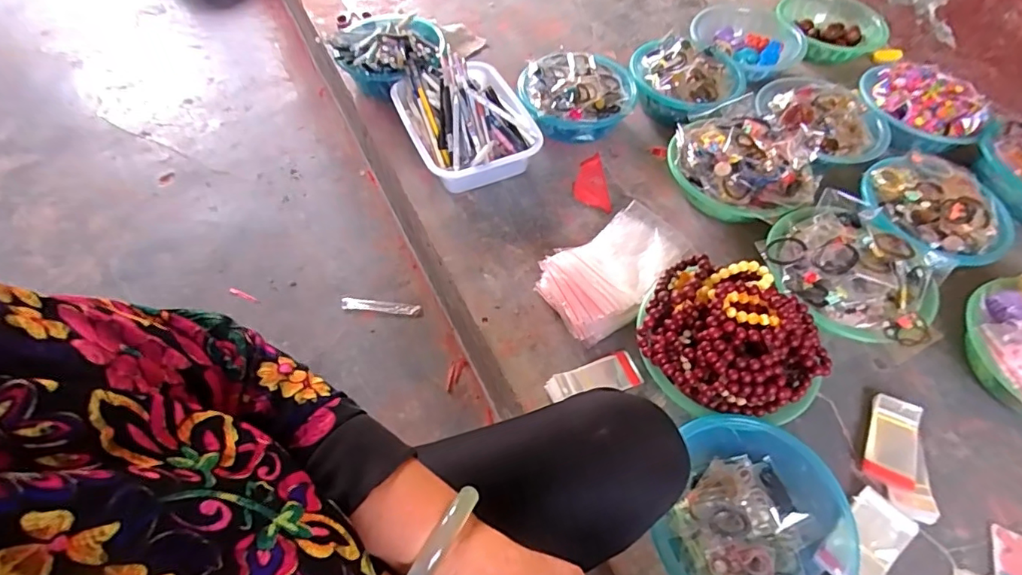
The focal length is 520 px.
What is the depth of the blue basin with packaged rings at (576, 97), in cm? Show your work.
Opposite edges: (518, 95), (637, 95)
Physical size ≈ 23.2 cm
Size in the image = 637 - 518 = 119 px
Depth = focal length × physical size / size in the image = 520 × 23.2 / 119 = 101.4 cm
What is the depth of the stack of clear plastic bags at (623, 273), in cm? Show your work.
Opposite edges: (557, 313), (680, 232)
Physical size ≈ 22.9 cm
Size in the image = √((680 - 557)² + (313 - 232)²) = 147 px
Depth = focal length × physical size / size in the image = 520 × 22.9 / 147 = 81.0 cm
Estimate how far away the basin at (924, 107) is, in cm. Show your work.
Opposite edges: (864, 101), (987, 101)
Physical size ≈ 23.8 cm
Size in the image = 987 - 864 = 123 px
Depth = focal length × physical size / size in the image = 520 × 23.8 / 123 = 100.6 cm
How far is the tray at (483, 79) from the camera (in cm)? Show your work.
Opposite edges: (466, 63), (521, 173)
Physical size ≈ 22.9 cm
Size in the image = √((521 - 466)² + (173 - 63)²) = 123 px
Depth = focal length × physical size / size in the image = 520 × 22.9 / 123 = 96.8 cm
